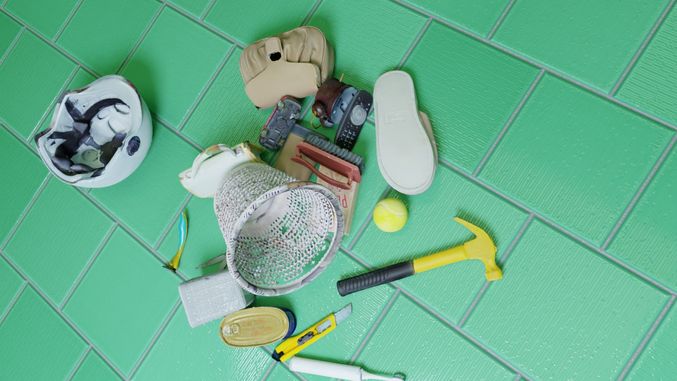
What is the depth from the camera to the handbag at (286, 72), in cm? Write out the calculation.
Edge pixels: (243, 81), (334, 52)
Physical size across the line of sight ≈ 20.1 cm
Size in the image = √((334 - 243)² + (81 - 52)²) = 96 px
Focal length ≈ 490 px
Depth = focal length × physical size / size in the image = 490 × 20.1 / 96 = 102.6 cm
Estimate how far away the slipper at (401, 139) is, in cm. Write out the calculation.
Edge pixels: (401, 71), (409, 194)
Physical size across the line of sight ≈ 24.1 cm
Size in the image = √((409 - 401)² + (194 - 71)²) = 123 px
Depth = focal length × physical size / size in the image = 490 × 24.1 / 123 = 96.0 cm
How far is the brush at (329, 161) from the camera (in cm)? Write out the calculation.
Edge pixels: (296, 147), (361, 178)
Physical size across the line of sight ≈ 14.1 cm
Size in the image = √((361 - 296)² + (178 - 147)²) = 72 px
Depth = focal length × physical size / size in the image = 490 × 14.1 / 72 = 96.0 cm
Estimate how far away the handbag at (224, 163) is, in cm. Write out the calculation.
Edge pixels: (185, 188), (256, 144)
Physical size across the line of sight ≈ 16.8 cm
Size in the image = √((256 - 185)² + (188 - 144)²) = 84 px
Depth = focal length × physical size / size in the image = 490 × 16.8 / 84 = 98.0 cm
